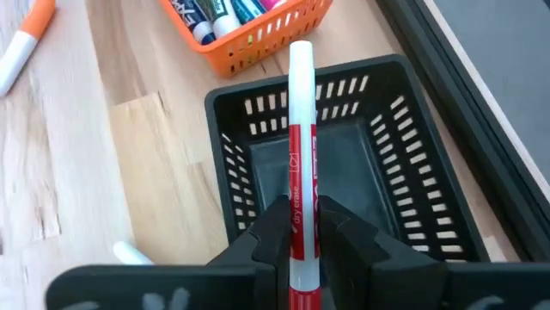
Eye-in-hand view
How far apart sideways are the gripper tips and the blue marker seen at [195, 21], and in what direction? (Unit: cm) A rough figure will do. 7 centimetres left to line up with the blue marker seen at [195, 21].
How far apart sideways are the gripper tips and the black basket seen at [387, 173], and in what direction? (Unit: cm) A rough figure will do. 6 centimetres right to line up with the black basket seen at [387, 173].
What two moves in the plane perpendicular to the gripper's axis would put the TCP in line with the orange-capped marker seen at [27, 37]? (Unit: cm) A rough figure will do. The sideways and vertical offset from the gripper's axis to the orange-capped marker seen at [27, 37] is 20 centimetres left and 7 centimetres up.
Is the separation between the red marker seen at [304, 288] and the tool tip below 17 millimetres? no
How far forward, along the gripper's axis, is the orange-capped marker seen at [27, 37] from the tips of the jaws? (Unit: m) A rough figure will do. Still 0.13 metres.
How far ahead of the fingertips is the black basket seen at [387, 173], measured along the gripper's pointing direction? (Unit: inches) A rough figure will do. Roughly 3 inches.
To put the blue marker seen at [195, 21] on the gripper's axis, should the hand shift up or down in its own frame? For pointing at the blue marker seen at [195, 21], the required vertical shift in the gripper frame is up.
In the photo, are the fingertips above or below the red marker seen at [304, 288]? The fingertips appear above the red marker seen at [304, 288] in the photo.
